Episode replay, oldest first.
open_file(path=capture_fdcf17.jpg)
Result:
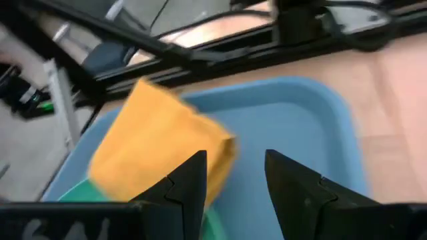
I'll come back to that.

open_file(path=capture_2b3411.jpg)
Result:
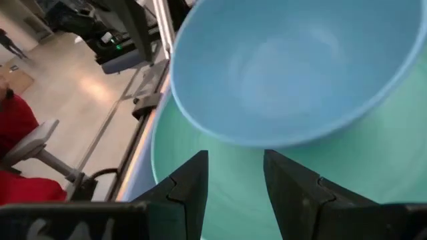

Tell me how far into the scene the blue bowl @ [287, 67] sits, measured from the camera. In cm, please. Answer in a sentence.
Measured from the camera, the blue bowl @ [287, 67] is 18.8 cm away.

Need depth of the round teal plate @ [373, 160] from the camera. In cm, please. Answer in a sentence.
The round teal plate @ [373, 160] sits 13.7 cm from the camera.

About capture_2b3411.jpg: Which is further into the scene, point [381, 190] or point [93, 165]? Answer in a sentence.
Of point [381, 190] and point [93, 165], the one sitting further away is point [93, 165].

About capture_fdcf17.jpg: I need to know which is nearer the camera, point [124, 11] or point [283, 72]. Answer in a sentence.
Depth-wise, of point [124, 11] and point [283, 72], the nearer is point [283, 72].

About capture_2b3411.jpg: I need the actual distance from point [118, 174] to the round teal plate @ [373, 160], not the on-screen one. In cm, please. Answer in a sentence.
As the crow flies, point [118, 174] to the round teal plate @ [373, 160] is 25.5 cm.

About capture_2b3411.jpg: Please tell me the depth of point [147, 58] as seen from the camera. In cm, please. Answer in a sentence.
Relative to the camera, point [147, 58] sits at a depth of 22.3 cm.

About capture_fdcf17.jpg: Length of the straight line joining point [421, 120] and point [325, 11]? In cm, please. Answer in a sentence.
Measured in 3D, the distance from point [421, 120] to point [325, 11] is 13.8 cm.

